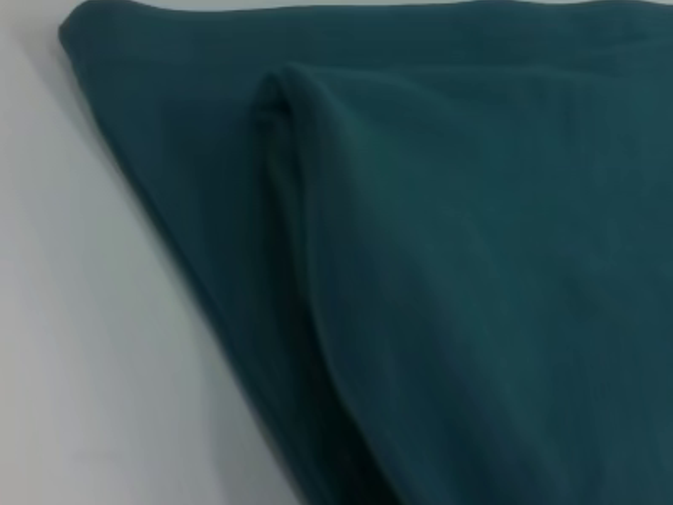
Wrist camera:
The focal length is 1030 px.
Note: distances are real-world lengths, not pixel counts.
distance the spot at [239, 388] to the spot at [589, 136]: 15.7 cm
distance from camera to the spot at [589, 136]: 33.5 cm
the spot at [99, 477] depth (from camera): 21.3 cm
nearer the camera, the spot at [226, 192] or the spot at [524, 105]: the spot at [226, 192]
